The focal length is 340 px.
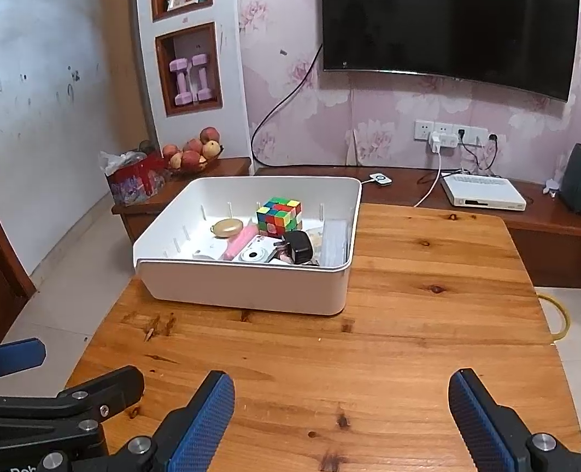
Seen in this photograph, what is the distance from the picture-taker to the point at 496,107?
3.896ft

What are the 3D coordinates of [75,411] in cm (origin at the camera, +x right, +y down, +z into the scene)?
(-8.4, 5.9, 9.5)

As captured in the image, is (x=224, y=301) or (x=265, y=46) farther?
(x=265, y=46)

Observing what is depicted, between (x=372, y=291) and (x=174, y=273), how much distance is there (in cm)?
26.7

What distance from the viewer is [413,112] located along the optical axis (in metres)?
1.30

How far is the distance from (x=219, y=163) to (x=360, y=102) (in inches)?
25.07

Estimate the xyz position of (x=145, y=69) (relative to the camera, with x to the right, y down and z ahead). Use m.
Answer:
(-0.660, -0.748, 1.272)

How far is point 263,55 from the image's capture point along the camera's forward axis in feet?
4.20

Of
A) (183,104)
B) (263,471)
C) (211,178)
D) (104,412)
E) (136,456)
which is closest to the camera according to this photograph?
(136,456)

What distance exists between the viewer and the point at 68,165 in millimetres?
1965

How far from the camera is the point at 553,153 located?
1.21m

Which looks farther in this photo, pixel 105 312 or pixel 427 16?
pixel 105 312

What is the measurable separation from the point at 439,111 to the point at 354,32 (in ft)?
1.61

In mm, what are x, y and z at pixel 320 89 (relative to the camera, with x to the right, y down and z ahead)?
(106, -622, 1328)

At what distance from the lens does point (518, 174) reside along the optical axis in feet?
4.33

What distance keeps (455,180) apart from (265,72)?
2.969 ft

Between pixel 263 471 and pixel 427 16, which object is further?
pixel 427 16

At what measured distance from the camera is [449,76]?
3.695ft

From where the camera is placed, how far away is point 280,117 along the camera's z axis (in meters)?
1.43

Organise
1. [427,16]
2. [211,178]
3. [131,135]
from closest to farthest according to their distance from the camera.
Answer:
[211,178]
[427,16]
[131,135]

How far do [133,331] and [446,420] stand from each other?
16.39 inches

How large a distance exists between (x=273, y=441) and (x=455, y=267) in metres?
0.36

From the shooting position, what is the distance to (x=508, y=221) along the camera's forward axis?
1.06 m
